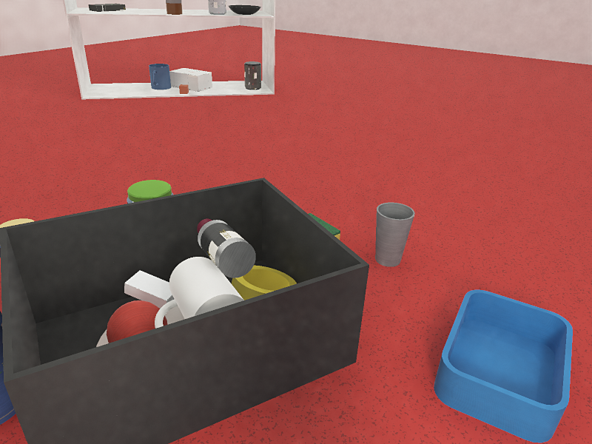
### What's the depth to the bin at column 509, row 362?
That's 66.9 cm.

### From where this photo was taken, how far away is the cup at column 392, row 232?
That's 83.3 cm.

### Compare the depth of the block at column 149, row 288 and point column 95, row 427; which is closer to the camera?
Point column 95, row 427 sits closer.

